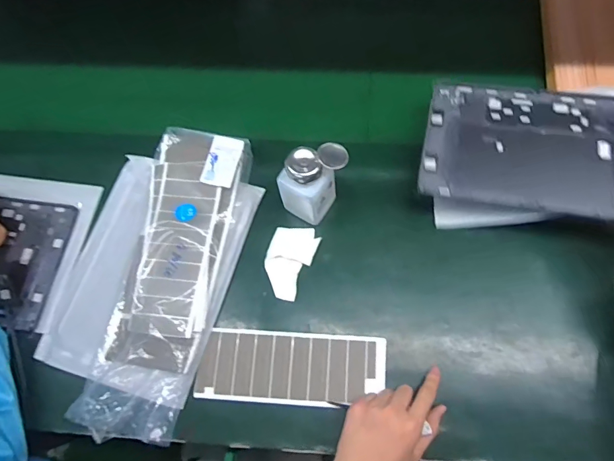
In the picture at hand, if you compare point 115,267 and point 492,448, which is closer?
point 492,448

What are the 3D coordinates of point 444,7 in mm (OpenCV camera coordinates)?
(233, -376, 703)

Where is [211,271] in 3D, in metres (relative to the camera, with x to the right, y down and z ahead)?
(-0.117, 0.051, 0.508)

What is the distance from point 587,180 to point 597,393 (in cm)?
24.3

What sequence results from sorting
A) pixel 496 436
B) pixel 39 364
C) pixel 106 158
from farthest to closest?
pixel 106 158, pixel 39 364, pixel 496 436

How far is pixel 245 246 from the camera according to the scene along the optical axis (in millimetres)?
527

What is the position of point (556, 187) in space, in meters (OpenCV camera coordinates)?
(0.288, -0.049, 0.468)

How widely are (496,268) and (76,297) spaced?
0.515 metres

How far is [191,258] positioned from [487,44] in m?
0.607

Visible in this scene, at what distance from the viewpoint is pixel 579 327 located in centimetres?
47.0

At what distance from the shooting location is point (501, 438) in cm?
43.6

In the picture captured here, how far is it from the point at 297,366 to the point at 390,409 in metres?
0.121

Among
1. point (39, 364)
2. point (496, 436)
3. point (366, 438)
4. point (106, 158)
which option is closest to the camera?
point (366, 438)

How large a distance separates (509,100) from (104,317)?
571 mm

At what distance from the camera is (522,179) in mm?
478

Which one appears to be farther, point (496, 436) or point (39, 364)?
point (39, 364)

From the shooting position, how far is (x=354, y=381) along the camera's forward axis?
470 millimetres

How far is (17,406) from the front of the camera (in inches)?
18.37

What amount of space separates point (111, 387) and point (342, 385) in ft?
0.864

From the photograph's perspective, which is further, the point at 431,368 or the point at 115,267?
the point at 115,267

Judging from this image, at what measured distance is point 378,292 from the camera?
1.645 ft

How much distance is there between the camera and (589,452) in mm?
428

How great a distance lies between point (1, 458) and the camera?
427 millimetres
